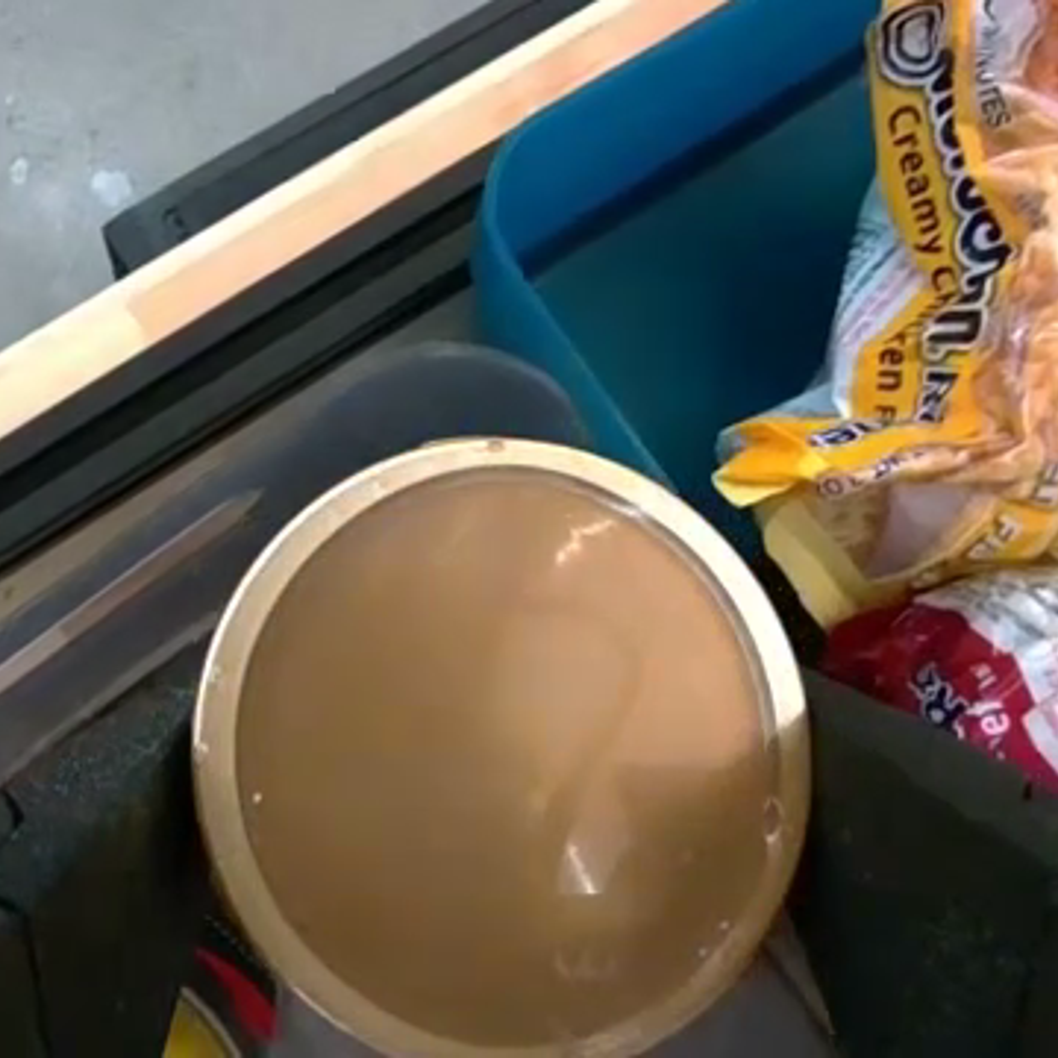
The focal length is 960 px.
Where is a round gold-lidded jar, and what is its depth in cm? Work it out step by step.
Pixel: (504, 747)
Edges: (192, 746), (809, 746)
Apparent span = 809 - 192 = 617 px
Actual span ≈ 5.7 cm
Depth = focal length * actual span / apparent span = 960 * 5.7 / 617 = 8.9 cm
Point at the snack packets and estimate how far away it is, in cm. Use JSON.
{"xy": [1044, 324], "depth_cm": 14.3}
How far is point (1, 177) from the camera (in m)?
1.046
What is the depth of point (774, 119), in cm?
22.0
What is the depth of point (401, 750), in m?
0.088
